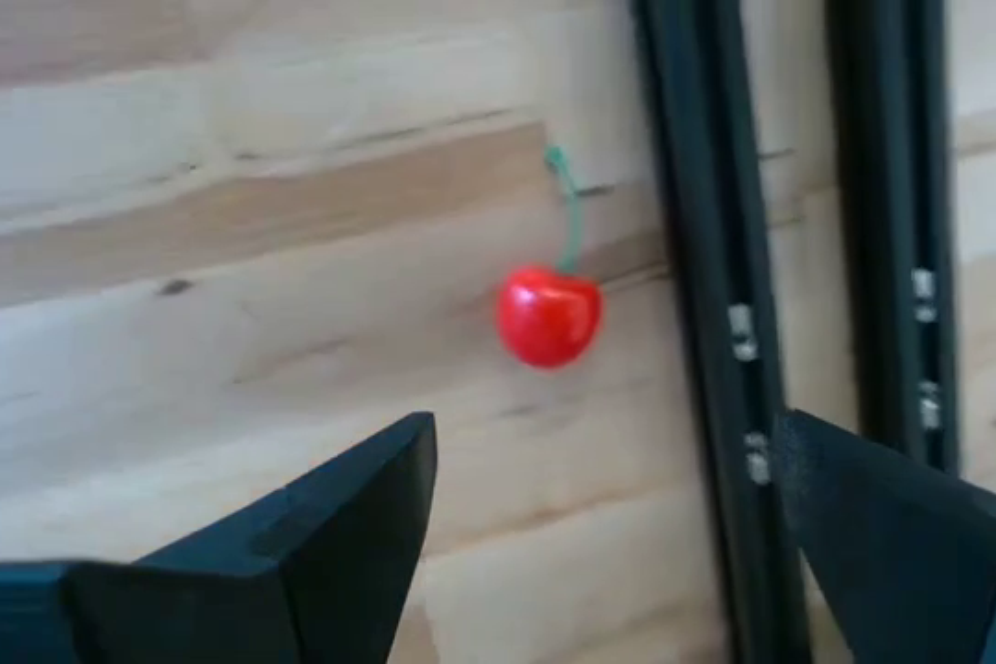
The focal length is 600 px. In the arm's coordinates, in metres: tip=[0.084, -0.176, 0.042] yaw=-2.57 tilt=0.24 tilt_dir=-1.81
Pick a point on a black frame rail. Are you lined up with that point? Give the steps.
Black frame rail: pixel (886, 34)
Where the gripper would land: (559, 370)
Offset right in the image ≈ 0.088 m
Offset up in the image ≈ 0.087 m
Image right, in the arm's axes = (cos(yaw), sin(yaw)) = (cos(-2.57), sin(-2.57)) = (-0.841, -0.541)
Image up, in the arm's axes = (-sin(yaw), cos(yaw)) = (0.541, -0.841)
Move = offset right × image right + offset up × image up = 0.088 × (-0.841, -0.541) + 0.087 × (0.541, -0.841) = (-0.027, -0.121) m
Goal = tip + move = (0.084, -0.176) + (-0.027, -0.121) = (0.057, -0.297) m
Length of the move = √((-0.027)² + (-0.121)²) = 0.124 m
Lined up (within 0.02 m)? 0.124 ≥ 0.02, so no
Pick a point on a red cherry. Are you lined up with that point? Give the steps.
Red cherry: pixel (550, 301)
Where the gripper would land: (559, 370)
Offset right in the image ≈ -0.003 m
Offset up in the image ≈ 0.018 m
Image right, in the arm's axes = (cos(yaw), sin(yaw)) = (cos(-2.57), sin(-2.57)) = (-0.841, -0.541)
Image up, in the arm's axes = (-sin(yaw), cos(yaw)) = (0.541, -0.841)
Move = offset right × image right + offset up × image up = -0.003 × (-0.841, -0.541) + 0.018 × (0.541, -0.841) = (0.012, -0.014) m
Goal = tip + move = (0.084, -0.176) + (0.012, -0.014) = (0.096, -0.190) m
Length of the move = √(0.012² + (-0.014)²) = 0.018 m
Lined up (within 0.02 m)? 0.018 < 0.02, so yes
